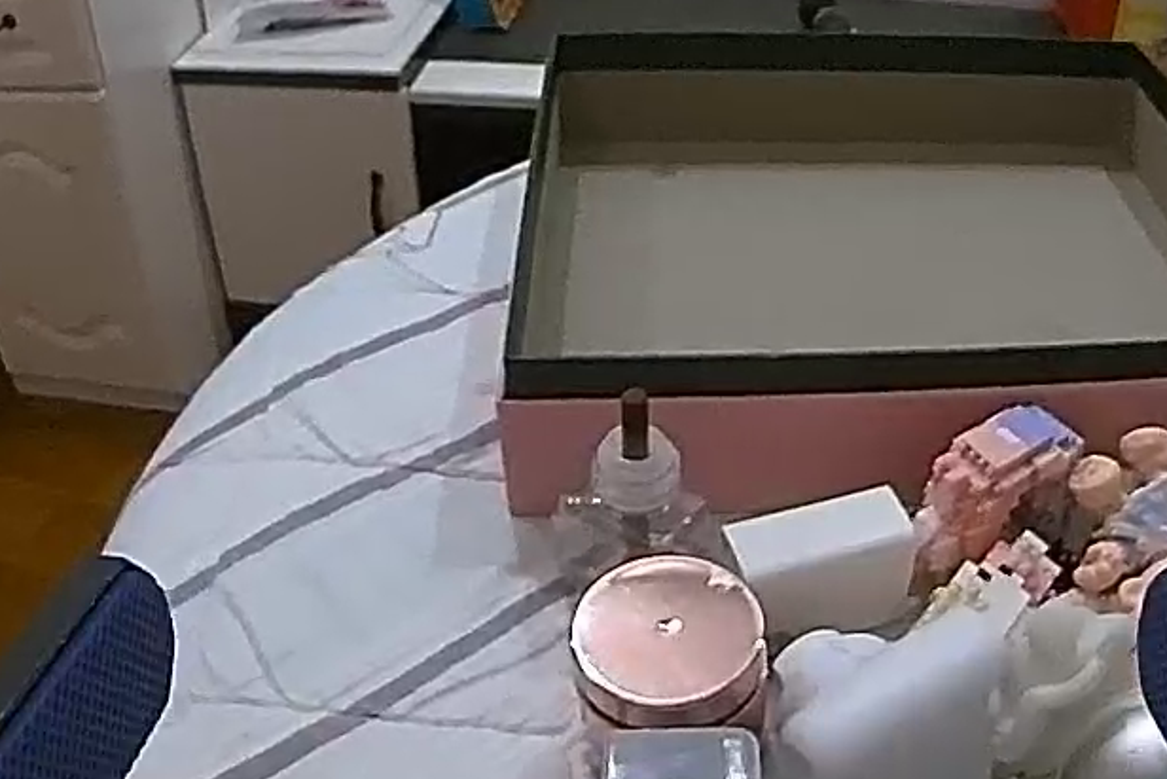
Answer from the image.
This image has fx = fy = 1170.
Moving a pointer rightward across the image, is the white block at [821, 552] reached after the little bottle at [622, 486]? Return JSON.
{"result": "yes"}

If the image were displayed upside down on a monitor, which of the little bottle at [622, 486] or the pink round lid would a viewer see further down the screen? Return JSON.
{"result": "the little bottle"}

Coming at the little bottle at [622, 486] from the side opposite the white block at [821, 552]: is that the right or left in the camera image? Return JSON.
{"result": "left"}

